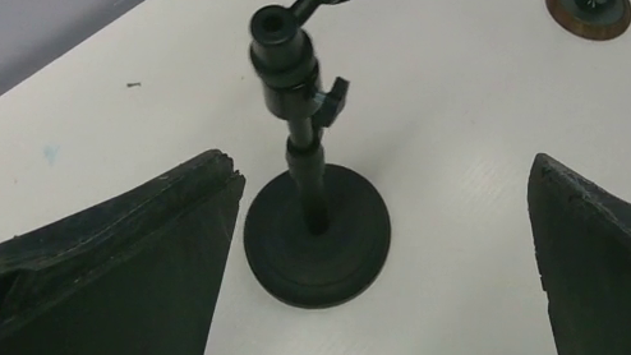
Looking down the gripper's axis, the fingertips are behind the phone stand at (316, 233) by 10.1 cm.
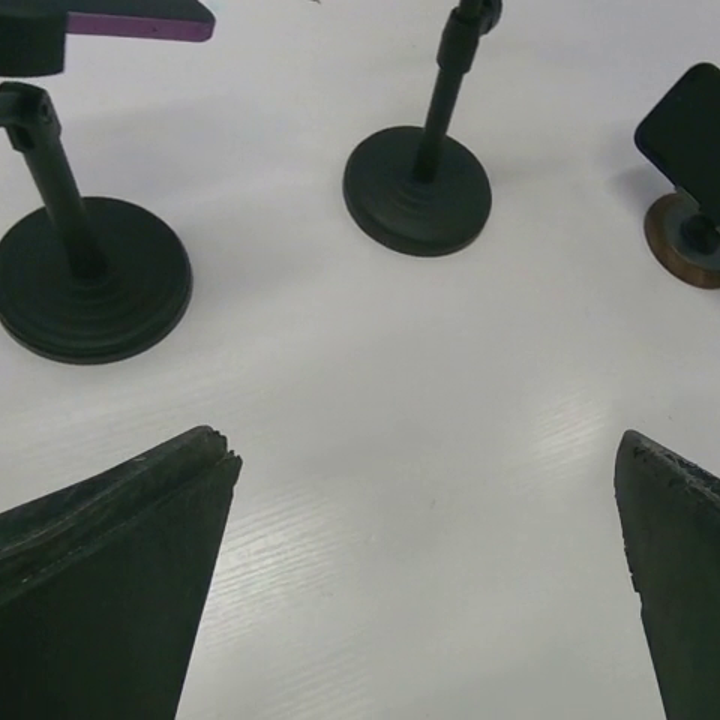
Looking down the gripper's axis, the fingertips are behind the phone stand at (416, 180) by 32.3 cm.
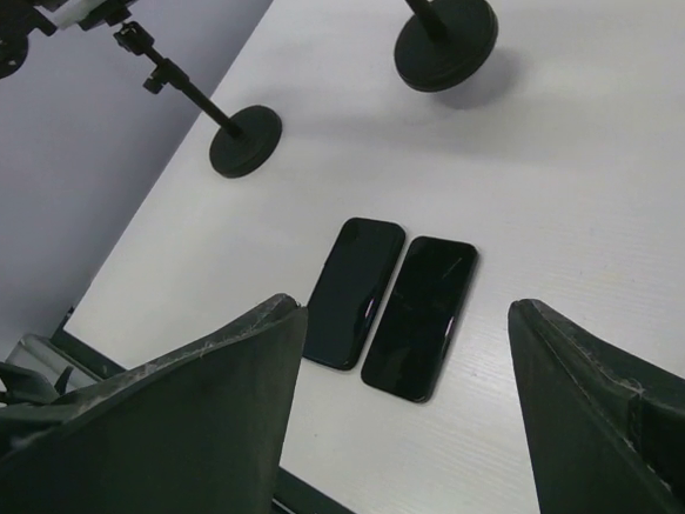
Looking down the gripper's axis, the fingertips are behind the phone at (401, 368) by 11.7 cm.
